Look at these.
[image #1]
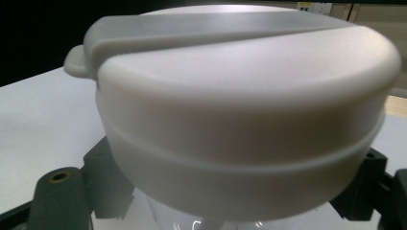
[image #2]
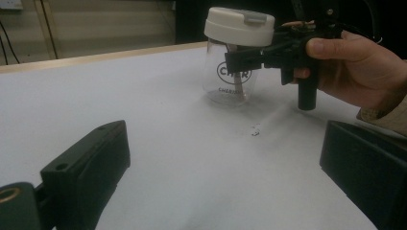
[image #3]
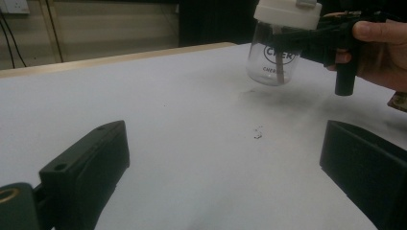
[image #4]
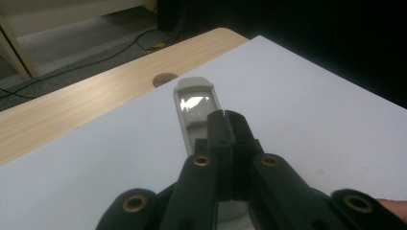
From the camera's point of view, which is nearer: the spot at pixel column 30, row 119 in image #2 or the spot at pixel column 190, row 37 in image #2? The spot at pixel column 30, row 119 in image #2.
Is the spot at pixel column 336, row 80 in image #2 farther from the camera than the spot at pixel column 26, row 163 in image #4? Yes.
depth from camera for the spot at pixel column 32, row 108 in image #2 23.8 centimeters.
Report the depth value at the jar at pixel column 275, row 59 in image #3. 28.2 centimeters.
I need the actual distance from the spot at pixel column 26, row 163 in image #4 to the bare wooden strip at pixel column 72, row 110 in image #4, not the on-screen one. 9.6 centimeters.
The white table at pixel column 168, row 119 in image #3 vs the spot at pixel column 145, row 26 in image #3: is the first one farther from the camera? No.
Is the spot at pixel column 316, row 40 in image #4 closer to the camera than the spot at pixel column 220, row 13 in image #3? Yes.
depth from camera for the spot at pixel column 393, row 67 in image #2 21.1 centimeters.
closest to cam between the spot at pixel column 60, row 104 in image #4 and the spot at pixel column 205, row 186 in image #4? The spot at pixel column 205, row 186 in image #4.
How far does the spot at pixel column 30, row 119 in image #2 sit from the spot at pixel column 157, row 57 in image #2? 25.6 centimeters.
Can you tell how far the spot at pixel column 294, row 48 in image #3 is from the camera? 25.5 centimeters.
